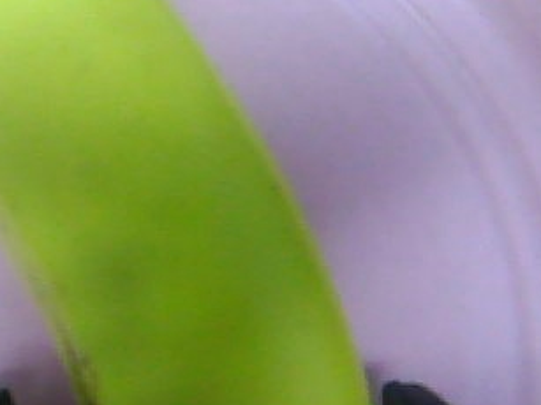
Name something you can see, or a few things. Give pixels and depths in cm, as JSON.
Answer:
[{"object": "banana", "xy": [163, 314], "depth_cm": 9.1}]

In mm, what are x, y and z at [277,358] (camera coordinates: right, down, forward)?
(1, 17, 92)

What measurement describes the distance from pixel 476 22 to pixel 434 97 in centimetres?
1.3

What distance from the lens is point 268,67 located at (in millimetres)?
143

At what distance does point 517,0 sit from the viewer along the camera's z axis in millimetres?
139

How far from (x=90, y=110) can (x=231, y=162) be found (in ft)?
0.06

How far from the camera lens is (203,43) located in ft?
0.47

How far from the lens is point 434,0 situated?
0.14m

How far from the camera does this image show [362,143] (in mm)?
140

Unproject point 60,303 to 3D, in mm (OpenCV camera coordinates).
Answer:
(-23, 11, 95)

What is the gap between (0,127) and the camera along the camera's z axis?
0.313ft

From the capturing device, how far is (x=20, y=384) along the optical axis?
12.6 centimetres

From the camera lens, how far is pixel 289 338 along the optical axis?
3.68 inches

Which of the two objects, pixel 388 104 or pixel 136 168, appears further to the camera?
pixel 388 104

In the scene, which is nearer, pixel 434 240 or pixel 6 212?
pixel 6 212

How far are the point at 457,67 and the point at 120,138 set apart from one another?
0.07 meters

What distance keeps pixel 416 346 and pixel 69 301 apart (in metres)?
0.06
